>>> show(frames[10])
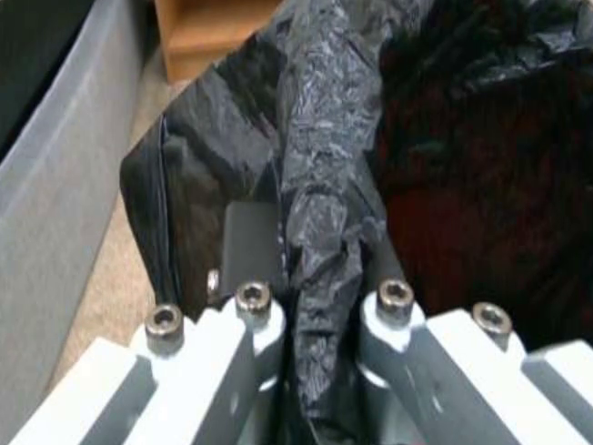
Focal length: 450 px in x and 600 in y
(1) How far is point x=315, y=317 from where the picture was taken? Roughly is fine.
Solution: 91 millimetres
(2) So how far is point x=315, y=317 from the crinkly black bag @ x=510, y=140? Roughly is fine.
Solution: 147 millimetres
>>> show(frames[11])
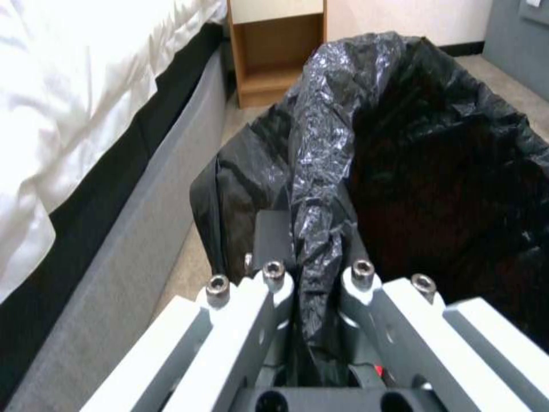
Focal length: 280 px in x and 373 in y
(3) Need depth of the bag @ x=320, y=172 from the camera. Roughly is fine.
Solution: 110 millimetres
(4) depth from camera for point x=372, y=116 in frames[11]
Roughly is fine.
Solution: 150 millimetres
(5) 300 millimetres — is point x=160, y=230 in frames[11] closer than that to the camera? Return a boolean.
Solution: False
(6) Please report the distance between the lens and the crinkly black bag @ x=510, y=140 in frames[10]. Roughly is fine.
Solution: 200 millimetres
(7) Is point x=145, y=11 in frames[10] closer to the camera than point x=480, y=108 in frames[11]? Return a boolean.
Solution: False
